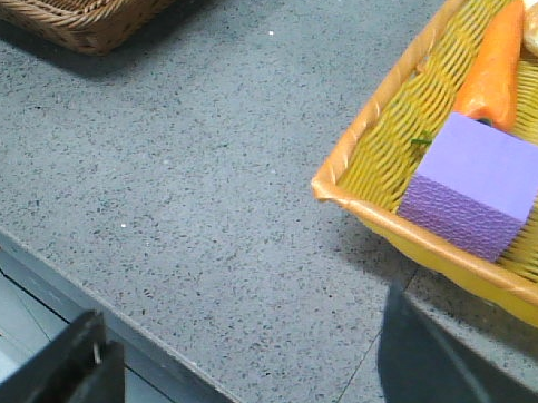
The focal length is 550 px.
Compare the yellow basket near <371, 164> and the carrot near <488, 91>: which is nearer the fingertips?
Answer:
the yellow basket
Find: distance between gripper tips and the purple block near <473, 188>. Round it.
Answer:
That's about 0.22 meters.
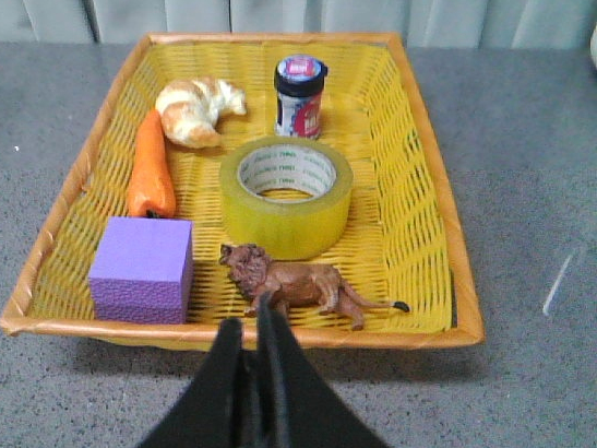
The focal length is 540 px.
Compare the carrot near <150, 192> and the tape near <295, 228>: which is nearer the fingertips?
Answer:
the tape
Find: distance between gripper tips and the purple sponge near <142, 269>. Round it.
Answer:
That's about 0.24 meters.
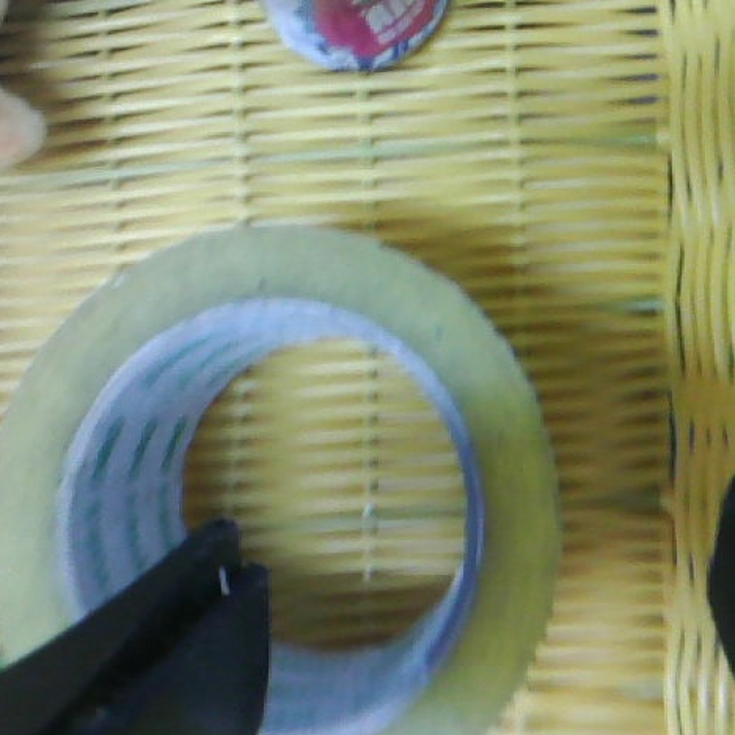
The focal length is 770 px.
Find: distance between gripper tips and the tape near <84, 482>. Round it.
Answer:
That's about 0.09 meters.
